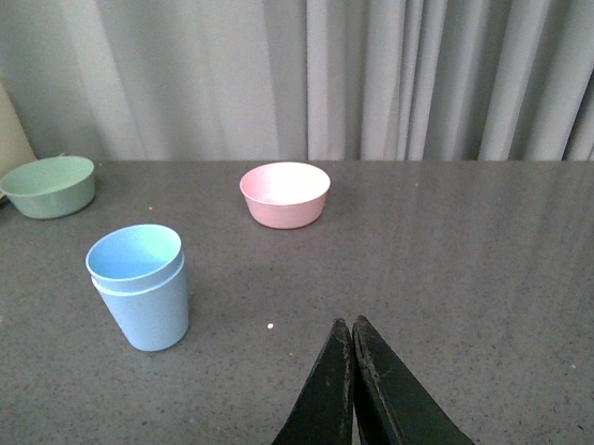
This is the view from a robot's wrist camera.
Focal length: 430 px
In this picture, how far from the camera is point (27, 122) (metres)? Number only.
0.736
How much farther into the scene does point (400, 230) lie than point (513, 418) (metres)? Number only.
0.230
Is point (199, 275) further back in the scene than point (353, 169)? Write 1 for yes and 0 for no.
0
